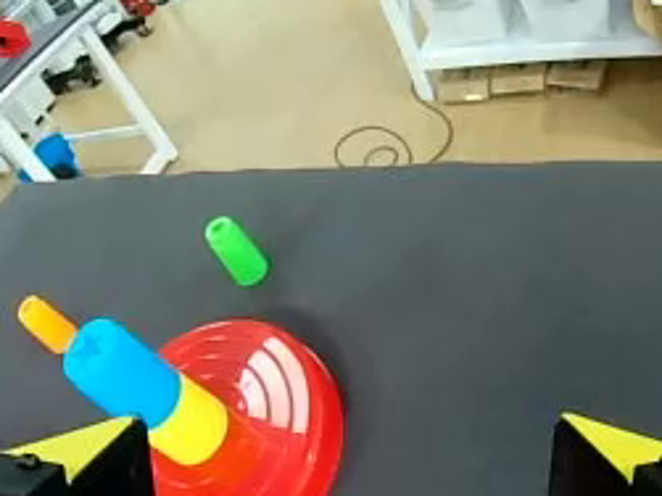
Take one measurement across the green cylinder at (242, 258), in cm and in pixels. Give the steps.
Real span ~ 5.8 cm
Opposite edges: (212, 220), (259, 280)
Span in the image = sqrt((259 - 212)**2 + (280 - 220)**2) = 76 px
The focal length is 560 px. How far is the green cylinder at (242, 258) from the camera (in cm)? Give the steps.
Depth = focal length * real span / span in the image = 560 * 5.8 / 76 = 42.7 cm
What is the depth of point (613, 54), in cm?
143.3
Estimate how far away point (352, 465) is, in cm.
29.3
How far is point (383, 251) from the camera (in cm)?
39.5
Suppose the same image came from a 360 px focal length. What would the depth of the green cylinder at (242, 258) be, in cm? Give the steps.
Depth = focal length * real span / span in the image = 360 * 5.8 / 76 = 27.5 cm
